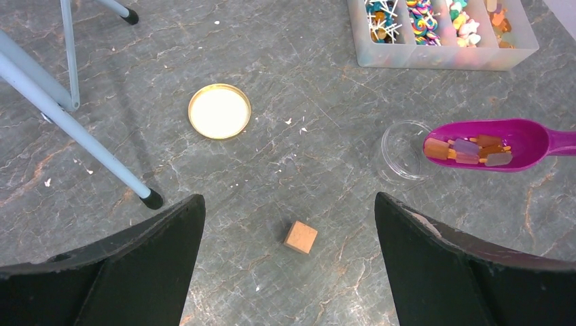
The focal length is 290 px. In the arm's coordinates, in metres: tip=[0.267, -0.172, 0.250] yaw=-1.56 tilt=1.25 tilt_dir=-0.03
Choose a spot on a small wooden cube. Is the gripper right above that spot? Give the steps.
Small wooden cube: at (299, 241)
Going straight down, the gripper lands at: (268, 244)
Gap right in the image ≈ 0.035 m
Gap up in the image ≈ 0.002 m
Image right, in the arm's axes = (cos(yaw), sin(yaw)) = (cos(-1.56), sin(-1.56)) = (0.011, -1.000)
Image up, in the arm's axes = (-sin(yaw), cos(yaw)) = (1.000, 0.011)
Move = gap right × image right + gap up × image up = 0.035 × (0.011, -1.000) + 0.002 × (1.000, 0.011) = (0.002, -0.035) m
New position = tip + move = (0.267, -0.172) + (0.002, -0.035) = (0.269, -0.207) m
Length of the move = √(0.002² + (-0.035)²) = 0.035 m
Lined up (within 0.02 m)? 0.035 ≥ 0.02, so no
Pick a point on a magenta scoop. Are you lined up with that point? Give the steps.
Magenta scoop: at (534, 142)
Going straight down, the gripper lands at: (268, 244)
Gap right in the image ≈ 0.272 m
Gap up in the image ≈ 0.094 m
Image right, in the arm's axes = (cos(yaw), sin(yaw)) = (cos(-1.56), sin(-1.56)) = (0.011, -1.000)
Image up, in the arm's axes = (-sin(yaw), cos(yaw)) = (1.000, 0.011)
Move = gap right × image right + gap up × image up = 0.272 × (0.011, -1.000) + 0.094 × (1.000, 0.011) = (0.097, -0.271) m
New position = tip + move = (0.267, -0.172) + (0.097, -0.271) = (0.364, -0.443) m
Length of the move = √(0.097² + (-0.271)²) = 0.288 m
Lined up (within 0.02 m)? 0.288 ≥ 0.02, so no
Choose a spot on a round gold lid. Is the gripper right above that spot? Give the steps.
Round gold lid: at (219, 106)
Going straight down, the gripper lands at: (268, 244)
Gap right in the image ≈ -0.076 m
Gap up in the image ≈ 0.189 m
Image right, in the arm's axes = (cos(yaw), sin(yaw)) = (cos(-1.56), sin(-1.56)) = (0.011, -1.000)
Image up, in the arm's axes = (-sin(yaw), cos(yaw)) = (1.000, 0.011)
Move = gap right × image right + gap up × image up = -0.076 × (0.011, -1.000) + 0.189 × (1.000, 0.011) = (0.188, 0.078) m
New position = tip + move = (0.267, -0.172) + (0.188, 0.078) = (0.455, -0.094) m
Length of the move = √(0.188² + 0.078²) = 0.204 m
Lined up (within 0.02 m)? 0.204 ≥ 0.02, so no
